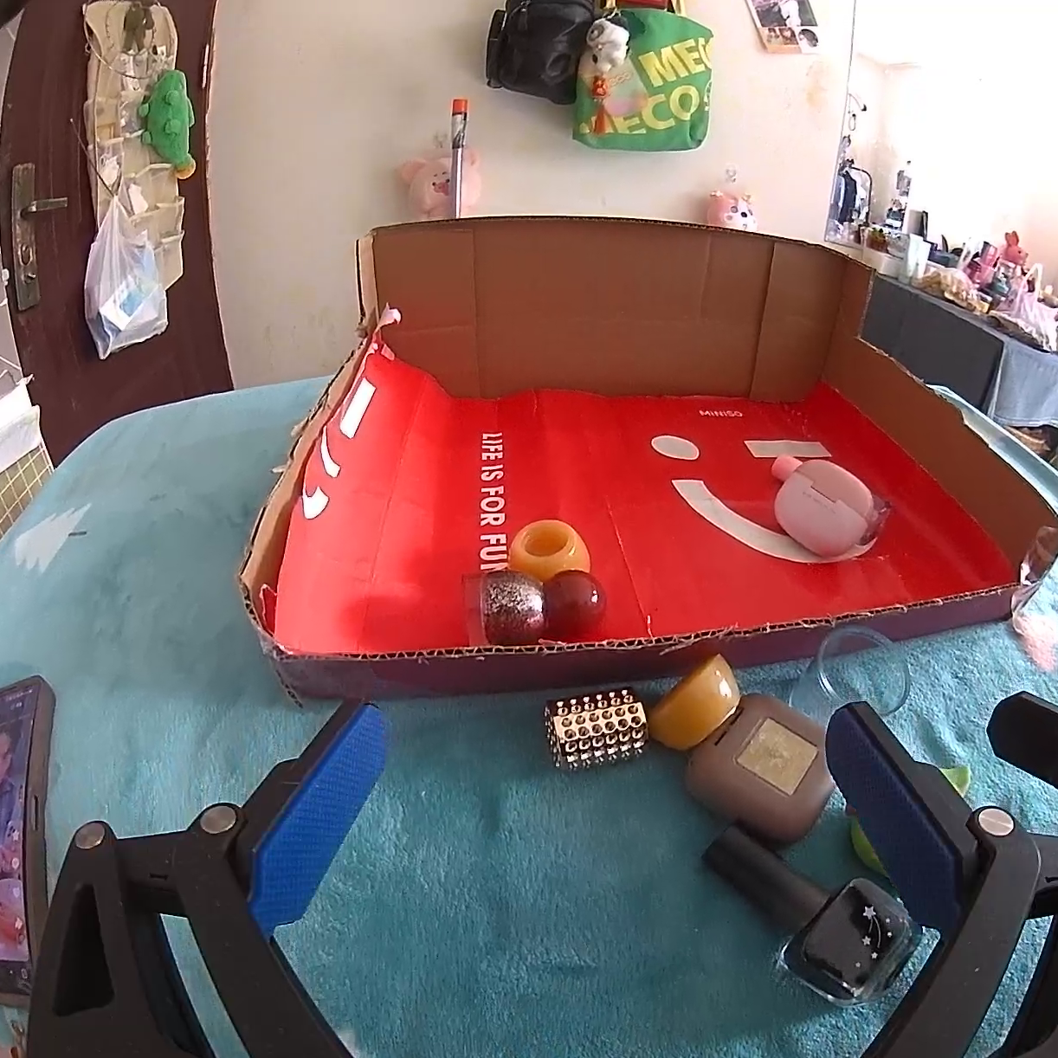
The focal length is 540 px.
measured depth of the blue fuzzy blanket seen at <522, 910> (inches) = 5
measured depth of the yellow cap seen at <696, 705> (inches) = 7
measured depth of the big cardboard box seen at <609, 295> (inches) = 14
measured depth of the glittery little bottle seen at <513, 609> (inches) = 8
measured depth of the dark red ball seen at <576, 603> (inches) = 8
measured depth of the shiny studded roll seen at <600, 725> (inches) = 6
